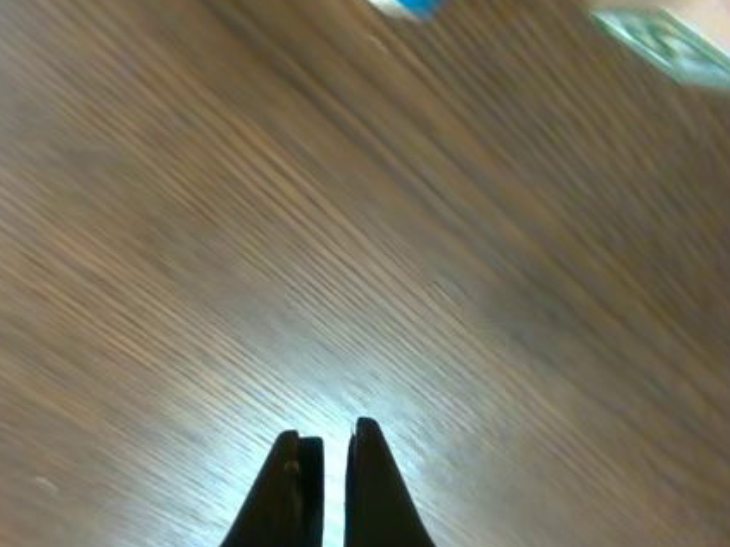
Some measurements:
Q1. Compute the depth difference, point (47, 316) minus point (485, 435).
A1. -3.6 cm.

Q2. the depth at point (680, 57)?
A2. 11.1 cm.

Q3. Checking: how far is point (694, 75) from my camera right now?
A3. 11.7 cm.

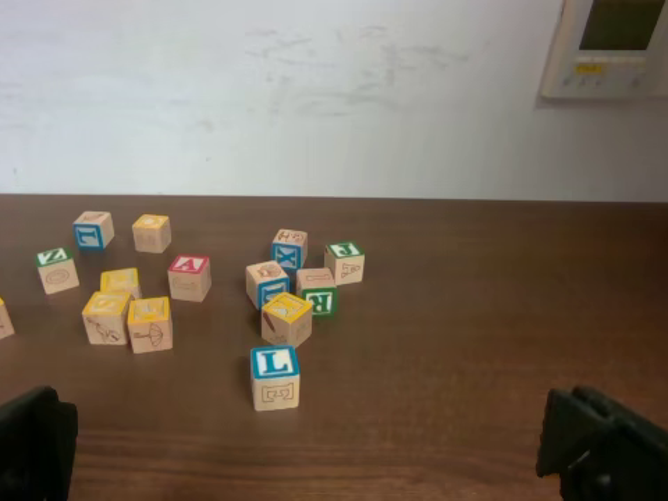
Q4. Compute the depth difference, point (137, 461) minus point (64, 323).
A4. -10.1 cm.

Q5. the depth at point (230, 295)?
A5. 41.8 cm.

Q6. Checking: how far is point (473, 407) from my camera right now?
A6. 32.5 cm.

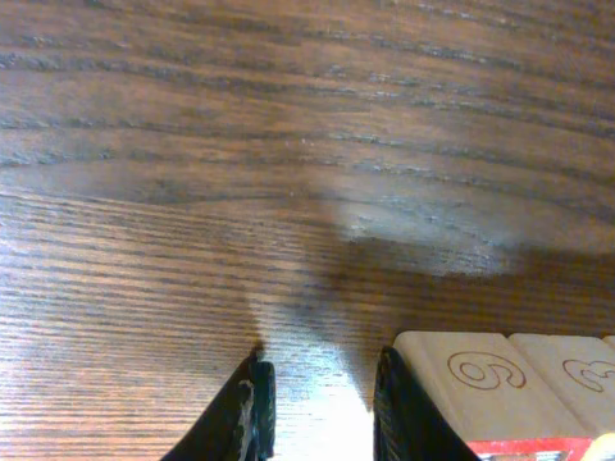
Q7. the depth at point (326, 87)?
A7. 7.2 cm.

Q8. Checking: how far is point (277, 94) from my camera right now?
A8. 7.1 cm.

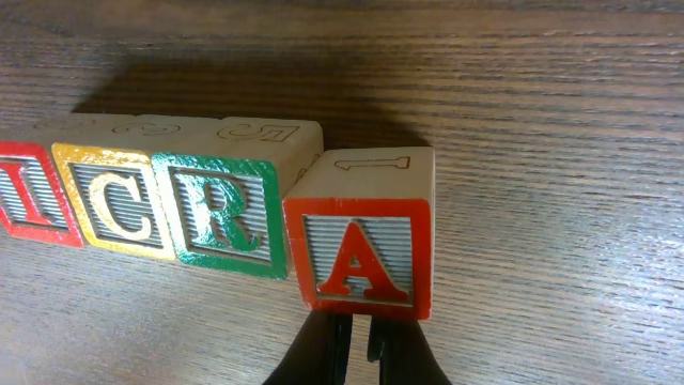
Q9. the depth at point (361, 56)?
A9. 8.5 cm.

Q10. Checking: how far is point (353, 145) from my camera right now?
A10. 9.6 cm.

